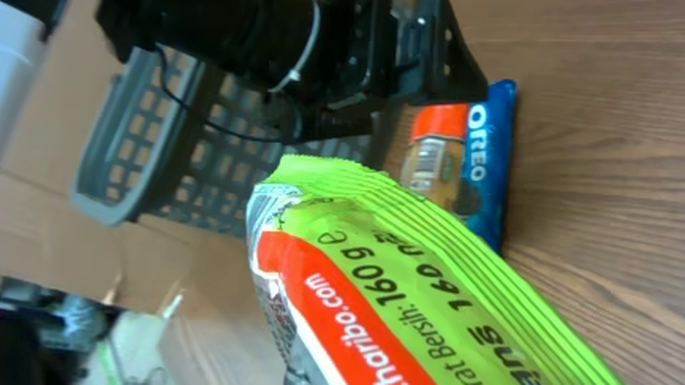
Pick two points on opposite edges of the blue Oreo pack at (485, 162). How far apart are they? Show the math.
Physical span ≈ 4.4 cm
Edge pixels: (463, 160), (509, 166)
Span in pixels = √((509 − 463)² + (166 − 160)²) = 46 px
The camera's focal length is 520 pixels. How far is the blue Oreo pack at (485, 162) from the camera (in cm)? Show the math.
Distance = focal length × physical span ÷ span in pixels = 520 × 4.4 ÷ 46 = 49.7 cm
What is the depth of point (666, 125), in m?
0.41
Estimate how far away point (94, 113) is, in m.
0.80
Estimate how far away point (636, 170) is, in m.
0.42
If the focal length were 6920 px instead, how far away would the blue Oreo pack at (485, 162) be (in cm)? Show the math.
Distance = focal length × physical span ÷ span in pixels = 6920 × 4.4 ÷ 46 = 661.9 cm
